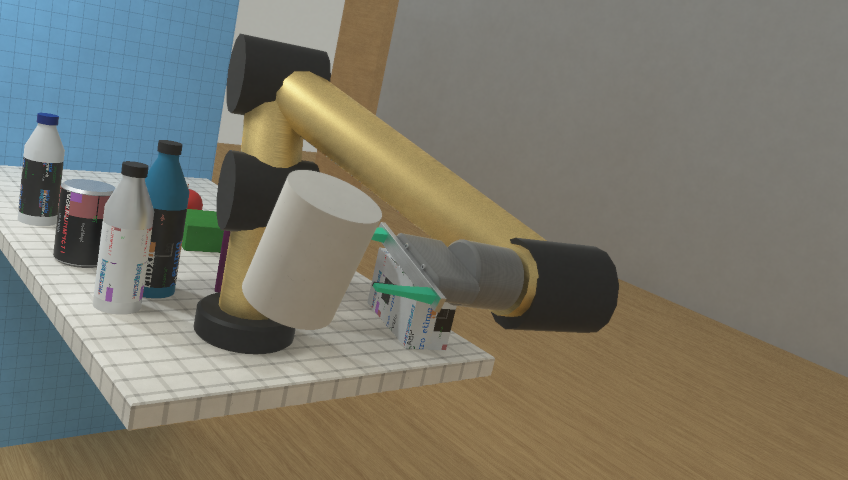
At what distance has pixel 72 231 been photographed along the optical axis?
3.470 ft

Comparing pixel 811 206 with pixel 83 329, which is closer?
pixel 83 329

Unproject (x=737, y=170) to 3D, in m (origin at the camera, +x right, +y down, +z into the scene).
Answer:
(1.588, -0.352, 3.941)

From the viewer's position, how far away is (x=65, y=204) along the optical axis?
105.3cm

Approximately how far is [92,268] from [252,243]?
31.3 cm

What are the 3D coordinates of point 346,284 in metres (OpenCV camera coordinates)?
(-0.064, 0.036, 0.638)

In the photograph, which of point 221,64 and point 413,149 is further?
point 221,64

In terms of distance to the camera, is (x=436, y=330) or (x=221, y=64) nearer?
(x=436, y=330)

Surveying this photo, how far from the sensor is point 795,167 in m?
3.731

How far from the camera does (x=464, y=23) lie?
5.360m

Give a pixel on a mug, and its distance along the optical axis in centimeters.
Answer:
(310, 250), 60.0 centimeters

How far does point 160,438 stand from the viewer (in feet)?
6.068

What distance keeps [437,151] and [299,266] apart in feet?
16.405

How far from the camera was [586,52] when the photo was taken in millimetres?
4617

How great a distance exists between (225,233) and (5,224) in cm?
37.5

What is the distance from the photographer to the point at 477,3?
5.269 m

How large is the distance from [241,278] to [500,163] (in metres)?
4.290

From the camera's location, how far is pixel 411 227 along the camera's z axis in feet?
14.974
